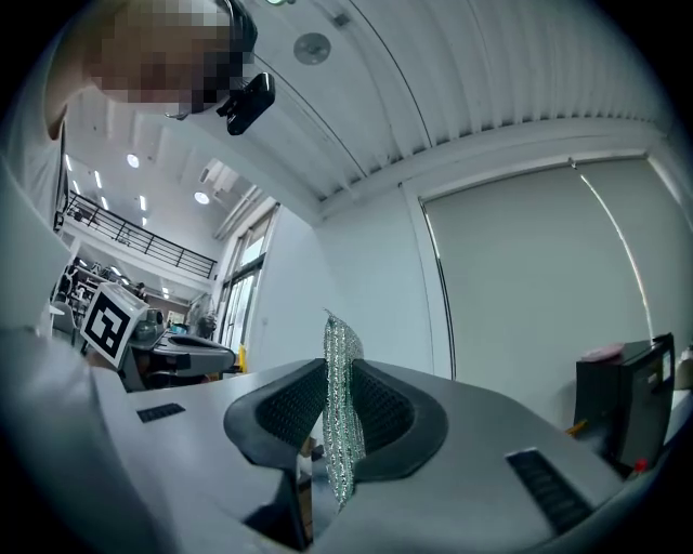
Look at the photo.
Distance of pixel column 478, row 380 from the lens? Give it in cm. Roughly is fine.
About 75 cm.
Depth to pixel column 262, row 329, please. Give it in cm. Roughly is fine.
About 195 cm.
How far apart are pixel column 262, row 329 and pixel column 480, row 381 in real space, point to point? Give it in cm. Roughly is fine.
About 226 cm.
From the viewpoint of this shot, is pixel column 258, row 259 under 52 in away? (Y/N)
N.
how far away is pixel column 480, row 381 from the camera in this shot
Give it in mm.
About 745 mm.
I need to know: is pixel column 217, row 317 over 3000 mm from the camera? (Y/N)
Y.
